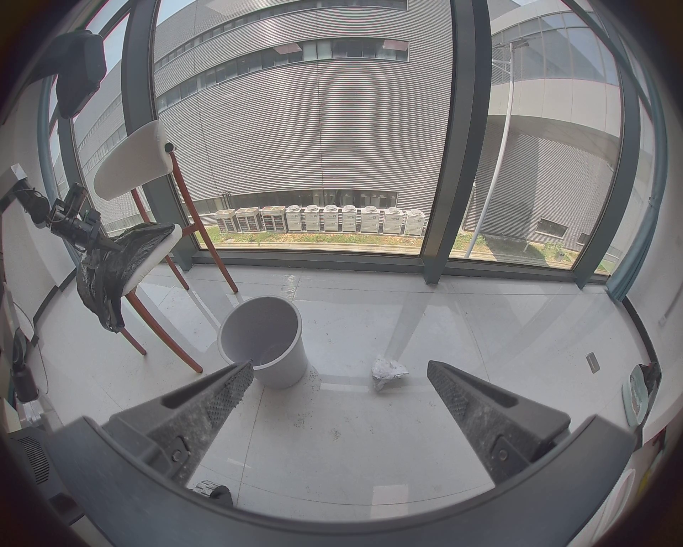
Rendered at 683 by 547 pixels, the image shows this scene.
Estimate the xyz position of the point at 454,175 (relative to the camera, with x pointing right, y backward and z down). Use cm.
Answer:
(41.0, -55.9, -35.9)

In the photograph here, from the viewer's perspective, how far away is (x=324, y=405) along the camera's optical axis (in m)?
0.485

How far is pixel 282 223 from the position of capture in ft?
2.924

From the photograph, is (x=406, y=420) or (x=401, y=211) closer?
(x=406, y=420)

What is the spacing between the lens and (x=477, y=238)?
2.693ft

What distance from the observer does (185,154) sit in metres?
0.658

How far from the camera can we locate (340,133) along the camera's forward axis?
0.618 m

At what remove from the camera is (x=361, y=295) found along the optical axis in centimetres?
81.6

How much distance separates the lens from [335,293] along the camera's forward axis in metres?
0.824

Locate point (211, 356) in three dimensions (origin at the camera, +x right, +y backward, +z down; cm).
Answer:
(-49.3, -58.2, 31.0)

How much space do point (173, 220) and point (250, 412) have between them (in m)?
1.070

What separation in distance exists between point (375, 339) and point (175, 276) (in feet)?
3.958

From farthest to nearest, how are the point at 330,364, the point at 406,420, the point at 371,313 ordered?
the point at 371,313 > the point at 330,364 > the point at 406,420

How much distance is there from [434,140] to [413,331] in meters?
0.759

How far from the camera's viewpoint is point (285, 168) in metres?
0.722

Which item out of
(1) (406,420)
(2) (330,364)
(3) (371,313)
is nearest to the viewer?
(1) (406,420)

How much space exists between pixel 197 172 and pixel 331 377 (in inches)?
43.97

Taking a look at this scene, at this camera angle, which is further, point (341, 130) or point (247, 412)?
point (341, 130)

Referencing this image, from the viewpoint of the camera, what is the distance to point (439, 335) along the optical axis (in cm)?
64.7

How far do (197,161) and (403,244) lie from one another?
1129mm

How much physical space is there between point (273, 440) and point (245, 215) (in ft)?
3.144

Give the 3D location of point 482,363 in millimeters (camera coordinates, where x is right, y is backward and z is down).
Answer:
(525, -542, 326)
